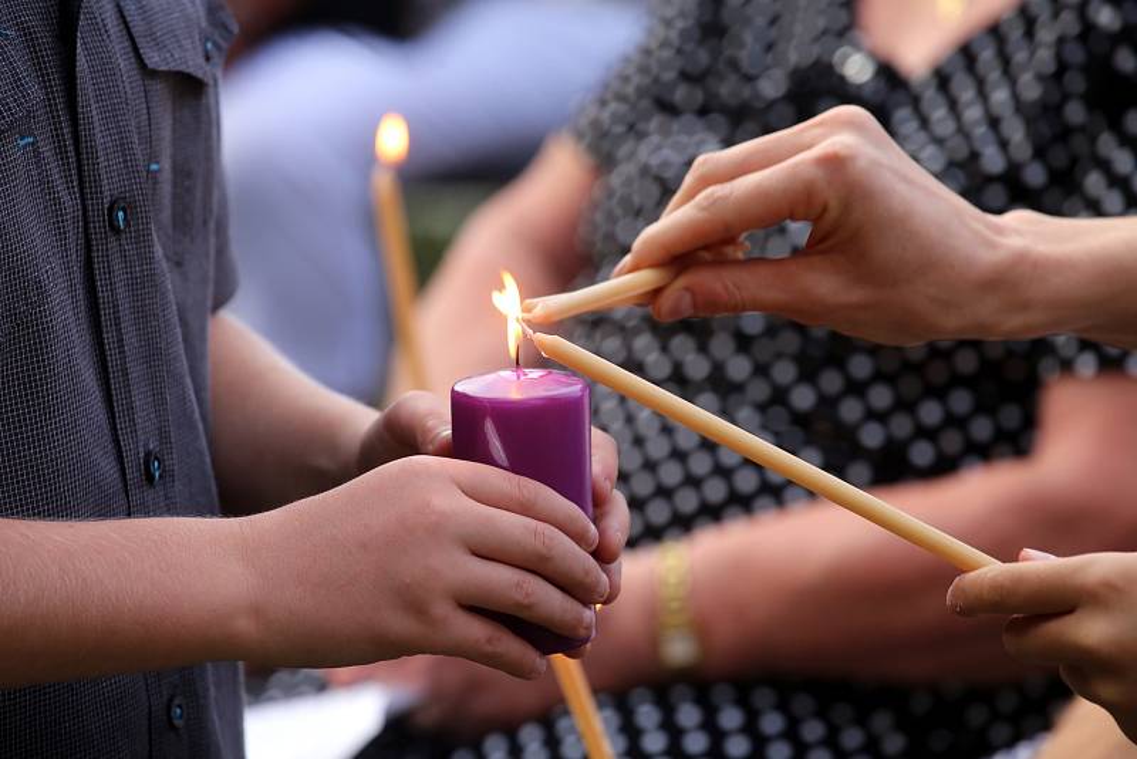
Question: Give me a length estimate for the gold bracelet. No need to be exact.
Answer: 66 millimeters

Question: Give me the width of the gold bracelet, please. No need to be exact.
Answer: 15 millimeters

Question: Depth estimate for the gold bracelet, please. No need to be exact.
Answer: 1159 millimeters

